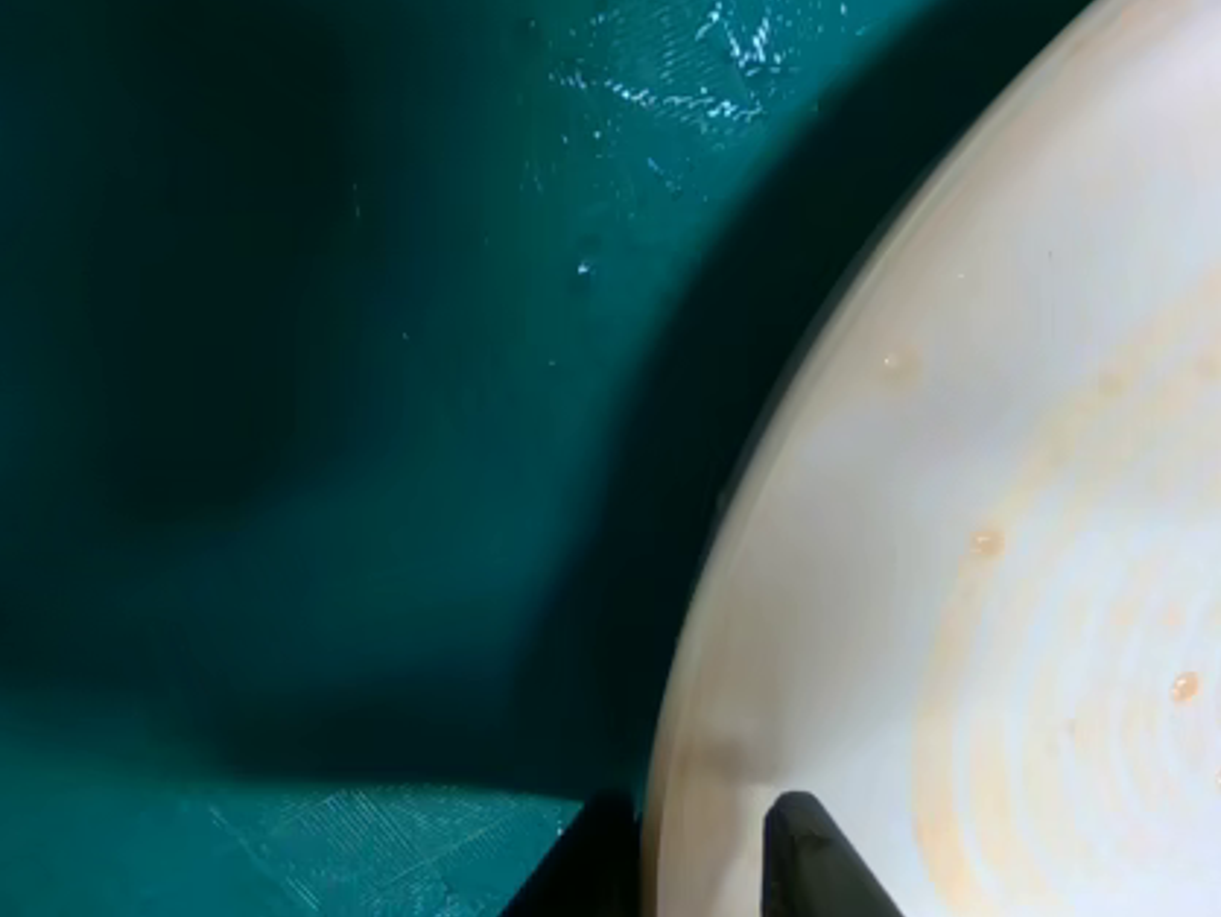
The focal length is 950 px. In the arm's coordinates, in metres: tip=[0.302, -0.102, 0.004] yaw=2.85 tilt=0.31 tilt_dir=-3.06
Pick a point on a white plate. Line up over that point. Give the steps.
White plate: at (1190, 468)
Going straight down, the gripper lands at: (683, 804)
Offset right in the image ≈ 0.060 m
Offset up in the image ≈ 0.032 m
Image right, in the arm's axes = (cos(yaw), sin(yaw)) = (cos(2.85), sin(2.85)) = (-0.958, 0.287)
Image up, in the arm's axes = (-sin(yaw), cos(yaw)) = (-0.287, -0.958)
Move = offset right × image right + offset up × image up = 0.060 × (-0.958, 0.287) + 0.032 × (-0.287, -0.958) = (-0.067, -0.013) m
New position = tip + move = (0.302, -0.102) + (-0.067, -0.013) = (0.235, -0.115) m
Distance to move = √((-0.067)² + (-0.013)²) = 0.068 m
Already lined up (within 0.02 m)? 0.068 ≥ 0.02, so no
